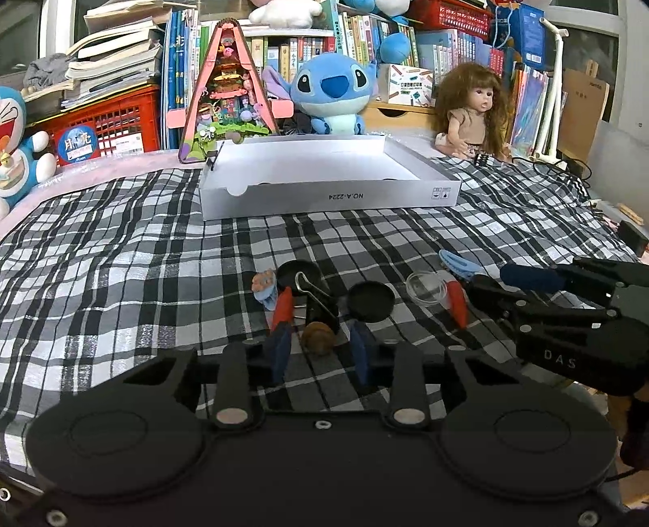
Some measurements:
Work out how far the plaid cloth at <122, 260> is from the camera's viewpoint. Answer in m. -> Maybe 0.212 m.
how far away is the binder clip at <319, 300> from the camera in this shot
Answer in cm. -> I'd say 18.8 cm.
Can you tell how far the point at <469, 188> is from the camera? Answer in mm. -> That's 407 mm.
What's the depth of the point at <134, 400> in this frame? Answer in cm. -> I'd say 5.7 cm.
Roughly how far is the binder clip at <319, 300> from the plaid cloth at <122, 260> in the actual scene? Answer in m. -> I get 0.167 m.
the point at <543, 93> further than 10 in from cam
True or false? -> true
